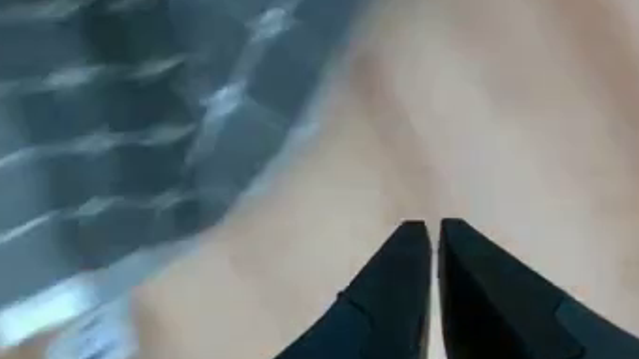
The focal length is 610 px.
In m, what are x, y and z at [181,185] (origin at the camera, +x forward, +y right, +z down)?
(0.287, -0.062, 0.002)

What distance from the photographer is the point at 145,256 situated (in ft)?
0.960

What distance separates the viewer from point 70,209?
0.286m

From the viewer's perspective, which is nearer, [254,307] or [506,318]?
[506,318]

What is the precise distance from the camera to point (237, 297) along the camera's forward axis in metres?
0.290

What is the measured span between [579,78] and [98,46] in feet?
0.710

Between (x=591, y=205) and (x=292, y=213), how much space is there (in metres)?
0.135

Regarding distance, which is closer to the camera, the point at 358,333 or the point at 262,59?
the point at 358,333

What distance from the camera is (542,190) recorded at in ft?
0.871

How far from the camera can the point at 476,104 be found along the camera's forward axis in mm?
266

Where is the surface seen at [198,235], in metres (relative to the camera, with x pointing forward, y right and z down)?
(0.290, -0.055, 0.026)

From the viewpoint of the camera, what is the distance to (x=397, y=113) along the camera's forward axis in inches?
10.67

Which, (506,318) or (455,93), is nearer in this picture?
(506,318)

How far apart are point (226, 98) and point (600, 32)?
0.170 meters

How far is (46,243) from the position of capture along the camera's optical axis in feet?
0.942

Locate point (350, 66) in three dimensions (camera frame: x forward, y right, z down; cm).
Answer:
(27.2, 1.4, -5.1)

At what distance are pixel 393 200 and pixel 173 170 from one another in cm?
10.2

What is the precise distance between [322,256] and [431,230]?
0.168ft

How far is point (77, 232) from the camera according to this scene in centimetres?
28.8

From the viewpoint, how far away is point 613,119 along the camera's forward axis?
0.845ft

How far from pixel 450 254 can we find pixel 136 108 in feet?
0.736
